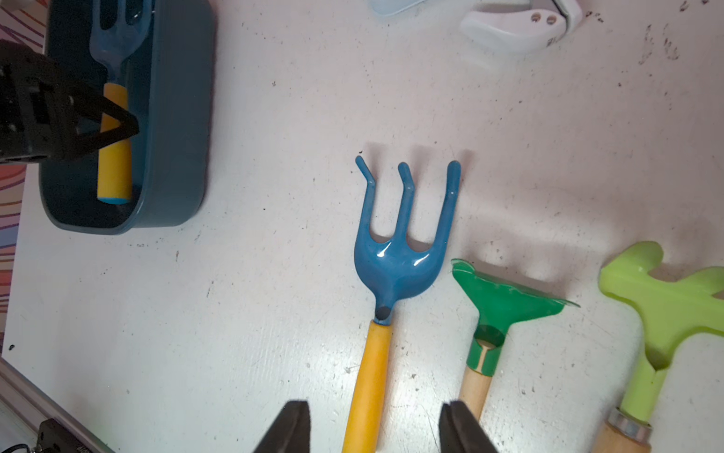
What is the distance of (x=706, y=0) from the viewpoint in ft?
0.57

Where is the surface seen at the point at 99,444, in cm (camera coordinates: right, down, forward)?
(-30.8, 24.1, 38.0)

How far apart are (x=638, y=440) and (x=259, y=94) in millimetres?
367

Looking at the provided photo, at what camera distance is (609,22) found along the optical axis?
0.639ft

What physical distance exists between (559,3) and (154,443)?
510mm

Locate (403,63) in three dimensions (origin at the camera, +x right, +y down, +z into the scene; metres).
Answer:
(0.033, -0.118, 0.250)

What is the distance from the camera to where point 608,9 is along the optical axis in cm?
19.5

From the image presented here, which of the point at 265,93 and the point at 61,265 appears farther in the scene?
the point at 61,265

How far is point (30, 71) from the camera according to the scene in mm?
231

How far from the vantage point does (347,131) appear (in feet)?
0.88

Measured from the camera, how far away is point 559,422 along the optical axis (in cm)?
19.0

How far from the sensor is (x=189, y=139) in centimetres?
30.3

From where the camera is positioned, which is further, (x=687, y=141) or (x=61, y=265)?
(x=61, y=265)

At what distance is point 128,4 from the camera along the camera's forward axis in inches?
13.01

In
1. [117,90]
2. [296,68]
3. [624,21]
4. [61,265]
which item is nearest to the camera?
[624,21]

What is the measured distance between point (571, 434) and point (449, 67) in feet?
0.81

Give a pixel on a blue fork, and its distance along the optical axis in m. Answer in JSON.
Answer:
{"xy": [398, 262], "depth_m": 0.231}

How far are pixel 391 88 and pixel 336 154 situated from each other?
0.217ft
